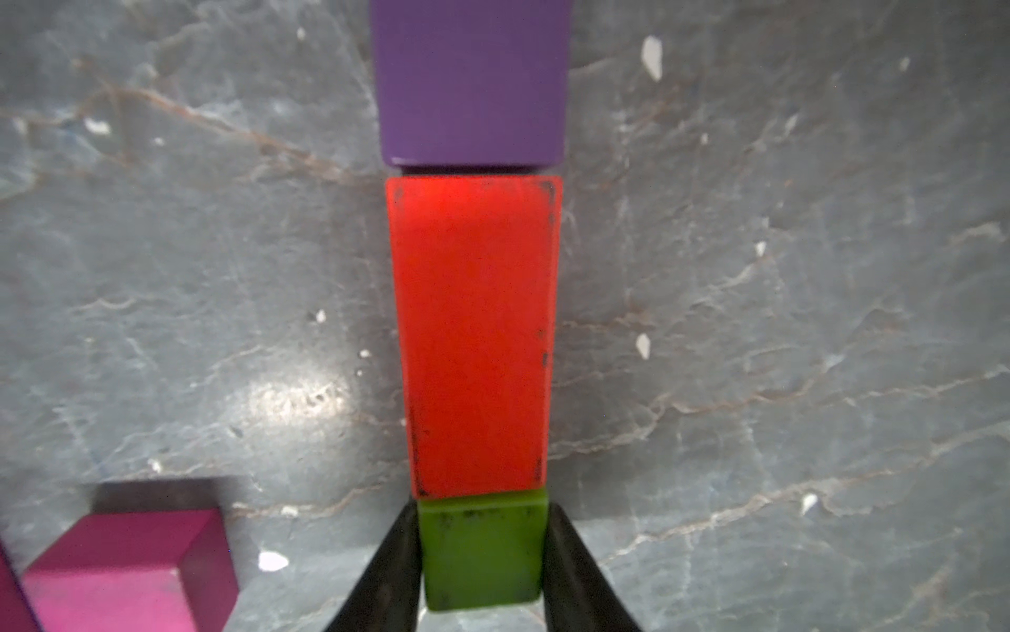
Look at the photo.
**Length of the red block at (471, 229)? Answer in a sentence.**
The actual length of the red block at (471, 229) is close to 5.9 centimeters.

